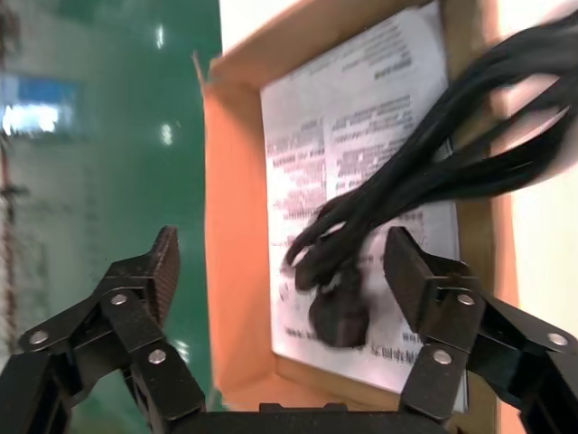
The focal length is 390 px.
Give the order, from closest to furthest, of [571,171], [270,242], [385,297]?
[571,171] < [385,297] < [270,242]

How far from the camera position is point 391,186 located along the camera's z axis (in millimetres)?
185

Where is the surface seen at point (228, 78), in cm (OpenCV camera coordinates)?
(-4.7, -10.8, 30.4)

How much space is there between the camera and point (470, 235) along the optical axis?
0.188m

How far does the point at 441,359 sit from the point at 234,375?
22.2 cm

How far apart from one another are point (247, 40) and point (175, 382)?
23.7 centimetres

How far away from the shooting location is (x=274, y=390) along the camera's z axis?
0.285 m

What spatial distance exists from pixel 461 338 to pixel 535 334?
0.068 feet

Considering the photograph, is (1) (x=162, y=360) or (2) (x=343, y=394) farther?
(2) (x=343, y=394)

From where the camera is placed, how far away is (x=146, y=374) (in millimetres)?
81

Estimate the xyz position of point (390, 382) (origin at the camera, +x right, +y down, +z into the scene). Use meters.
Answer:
(0.059, 0.097, 0.232)

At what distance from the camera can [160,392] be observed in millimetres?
77

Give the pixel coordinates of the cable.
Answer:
[453, 153]

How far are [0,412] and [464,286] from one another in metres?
0.122

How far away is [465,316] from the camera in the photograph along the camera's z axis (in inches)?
4.22

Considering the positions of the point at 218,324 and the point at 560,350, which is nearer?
the point at 560,350

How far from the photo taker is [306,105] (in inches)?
11.14

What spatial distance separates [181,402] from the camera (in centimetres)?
7.5
